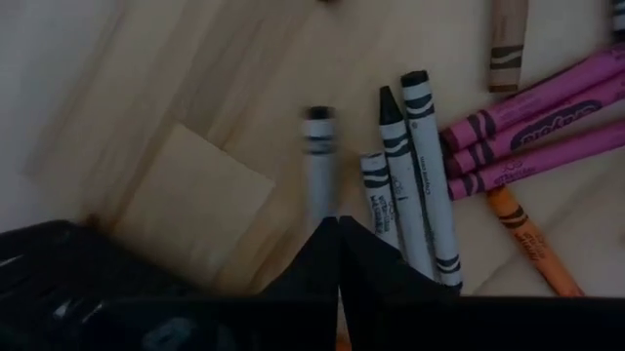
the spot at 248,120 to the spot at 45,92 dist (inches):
2.8
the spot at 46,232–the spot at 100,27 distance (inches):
2.8
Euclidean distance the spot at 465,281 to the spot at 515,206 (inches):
1.5
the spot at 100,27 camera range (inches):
4.0
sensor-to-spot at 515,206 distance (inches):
4.4
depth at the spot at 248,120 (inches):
4.3
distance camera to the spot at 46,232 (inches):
4.3
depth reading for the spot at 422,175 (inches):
4.4
